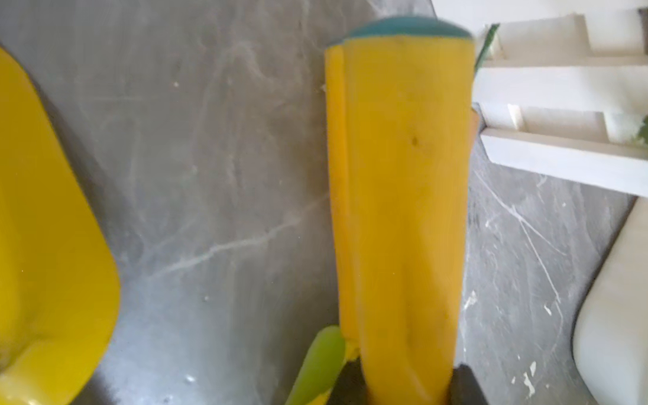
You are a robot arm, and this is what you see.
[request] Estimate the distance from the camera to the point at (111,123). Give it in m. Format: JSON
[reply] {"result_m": 0.126}
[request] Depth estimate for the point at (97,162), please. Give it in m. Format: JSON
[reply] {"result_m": 0.127}
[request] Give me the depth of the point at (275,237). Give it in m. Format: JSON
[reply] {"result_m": 0.157}
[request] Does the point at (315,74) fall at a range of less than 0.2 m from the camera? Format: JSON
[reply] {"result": true}
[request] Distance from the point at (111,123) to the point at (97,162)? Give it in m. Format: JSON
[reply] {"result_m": 0.011}
